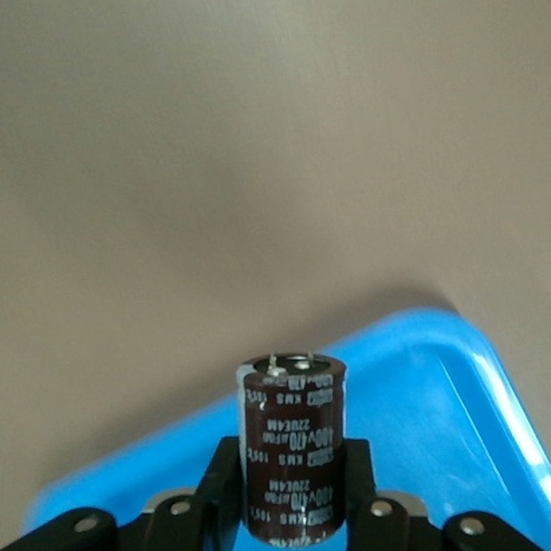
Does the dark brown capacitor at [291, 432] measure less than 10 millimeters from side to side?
No.

